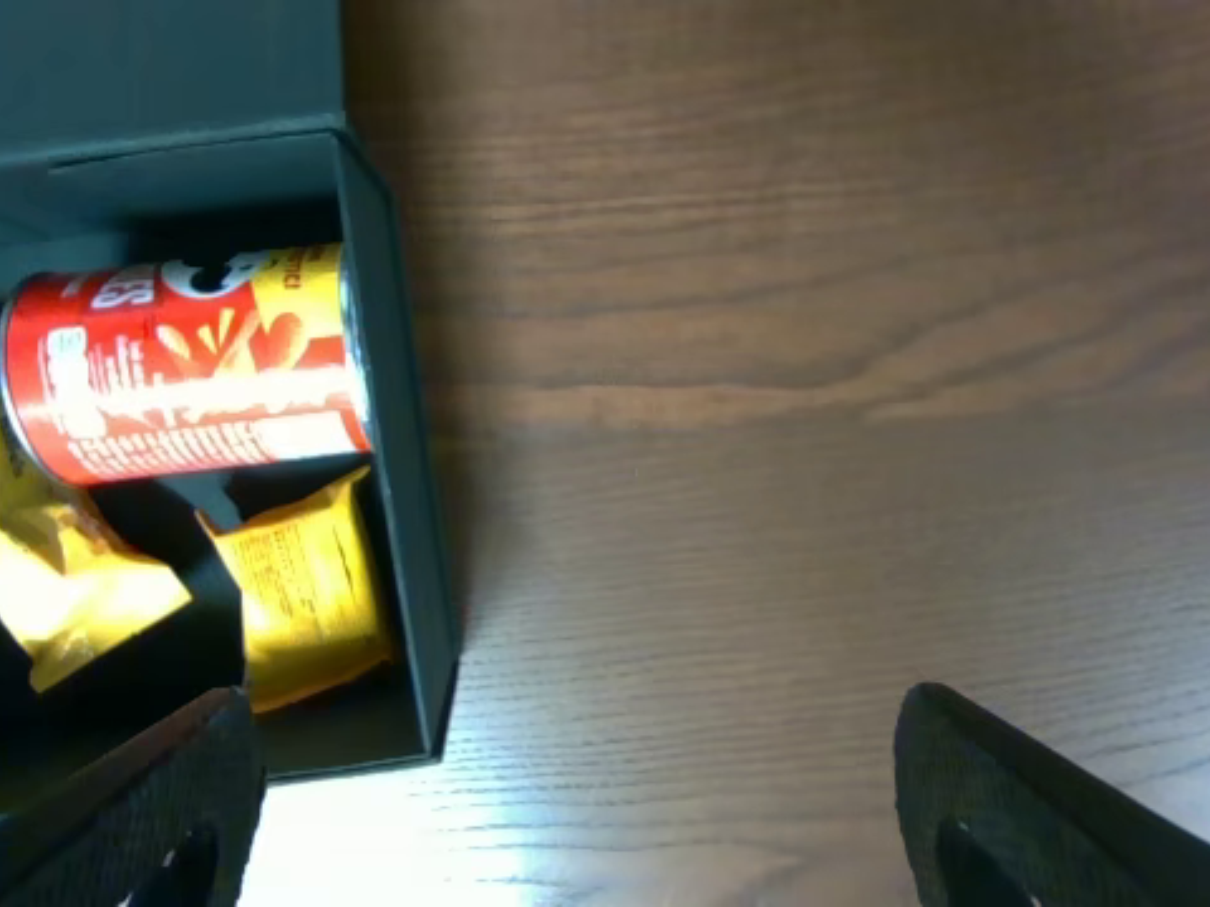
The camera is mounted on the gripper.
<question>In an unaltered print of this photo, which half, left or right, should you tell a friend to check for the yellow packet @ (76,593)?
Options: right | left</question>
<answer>left</answer>
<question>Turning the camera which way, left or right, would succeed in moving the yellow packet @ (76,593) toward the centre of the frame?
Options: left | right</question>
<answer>left</answer>
